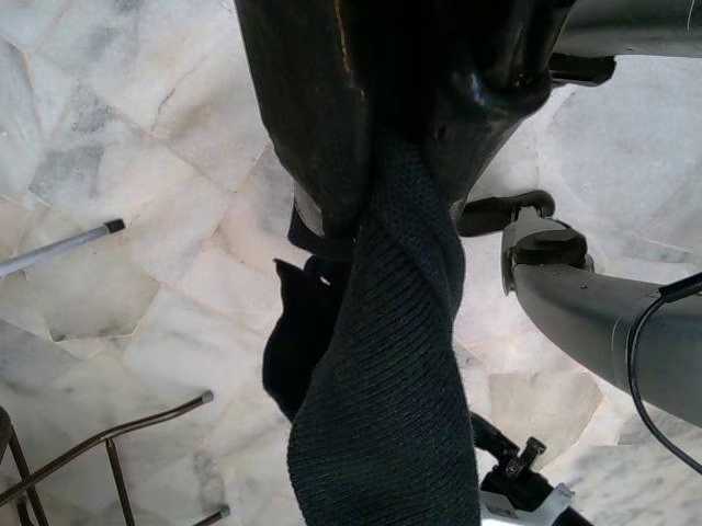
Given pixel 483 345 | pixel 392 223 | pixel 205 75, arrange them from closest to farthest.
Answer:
pixel 392 223 → pixel 205 75 → pixel 483 345

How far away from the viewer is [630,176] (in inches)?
31.44

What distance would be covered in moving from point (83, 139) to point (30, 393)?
691 millimetres

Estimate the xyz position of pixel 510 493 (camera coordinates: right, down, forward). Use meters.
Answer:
(0.155, 0.218, 0.421)

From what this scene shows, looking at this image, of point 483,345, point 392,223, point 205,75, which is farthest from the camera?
point 483,345

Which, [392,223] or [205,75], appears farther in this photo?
[205,75]

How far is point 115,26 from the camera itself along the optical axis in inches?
30.81

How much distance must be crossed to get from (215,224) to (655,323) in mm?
798

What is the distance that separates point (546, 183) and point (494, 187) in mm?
97

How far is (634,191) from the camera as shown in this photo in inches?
31.82

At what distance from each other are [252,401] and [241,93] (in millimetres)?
710

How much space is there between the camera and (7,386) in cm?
109.9

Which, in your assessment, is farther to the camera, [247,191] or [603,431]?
[603,431]

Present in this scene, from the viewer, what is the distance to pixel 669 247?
849 millimetres

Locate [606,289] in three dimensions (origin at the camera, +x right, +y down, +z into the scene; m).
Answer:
(0.206, 0.016, 0.351)

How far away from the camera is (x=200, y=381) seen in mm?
1063

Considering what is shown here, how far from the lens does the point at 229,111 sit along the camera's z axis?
0.819m

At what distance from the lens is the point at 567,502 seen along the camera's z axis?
0.402 metres

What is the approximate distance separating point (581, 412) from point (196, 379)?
0.924 meters

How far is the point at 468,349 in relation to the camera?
3.174ft

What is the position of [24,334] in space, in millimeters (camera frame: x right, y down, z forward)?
(-790, 155, 1040)

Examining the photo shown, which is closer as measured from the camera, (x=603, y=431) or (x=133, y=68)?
(x=133, y=68)

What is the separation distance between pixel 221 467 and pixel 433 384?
1.271 meters
